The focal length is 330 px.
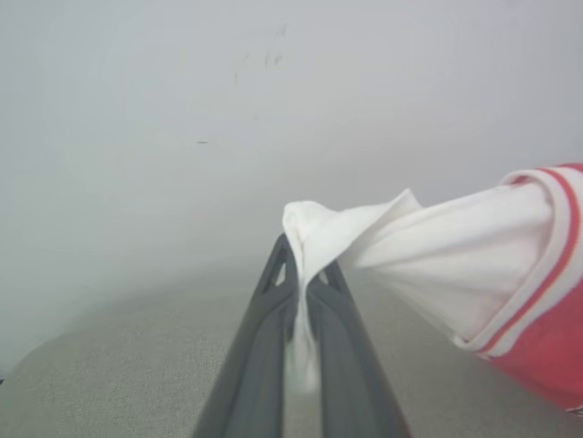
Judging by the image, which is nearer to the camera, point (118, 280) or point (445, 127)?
point (445, 127)

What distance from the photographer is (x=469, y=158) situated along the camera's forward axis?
492mm

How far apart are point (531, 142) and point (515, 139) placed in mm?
29

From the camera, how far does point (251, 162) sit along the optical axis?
480mm

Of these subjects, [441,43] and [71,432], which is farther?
[441,43]

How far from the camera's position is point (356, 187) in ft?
1.690

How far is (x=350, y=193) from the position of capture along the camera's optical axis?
521 millimetres

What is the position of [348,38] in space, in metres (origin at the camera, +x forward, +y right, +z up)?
(0.388, 0.067, 0.216)

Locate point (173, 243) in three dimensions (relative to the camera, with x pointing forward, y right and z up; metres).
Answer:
(0.564, -0.198, -0.041)

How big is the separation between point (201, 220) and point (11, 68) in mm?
298

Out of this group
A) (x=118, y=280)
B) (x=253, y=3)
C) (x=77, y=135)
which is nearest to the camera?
(x=253, y=3)

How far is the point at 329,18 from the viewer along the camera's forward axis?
37.4 centimetres

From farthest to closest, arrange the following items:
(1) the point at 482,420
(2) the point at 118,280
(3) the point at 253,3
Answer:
(2) the point at 118,280, (3) the point at 253,3, (1) the point at 482,420

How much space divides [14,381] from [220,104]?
16.22 inches

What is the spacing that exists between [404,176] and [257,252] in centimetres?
27.8

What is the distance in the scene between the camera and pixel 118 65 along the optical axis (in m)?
0.396

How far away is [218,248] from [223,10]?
0.354 metres

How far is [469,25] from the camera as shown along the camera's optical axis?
380 millimetres

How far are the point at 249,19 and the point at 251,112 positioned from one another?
107mm

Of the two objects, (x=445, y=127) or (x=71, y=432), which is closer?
(x=71, y=432)

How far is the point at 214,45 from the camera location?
38.7 centimetres

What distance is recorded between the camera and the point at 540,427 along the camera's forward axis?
0.882 feet

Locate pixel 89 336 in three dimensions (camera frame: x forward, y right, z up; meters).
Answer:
(0.421, -0.254, -0.147)
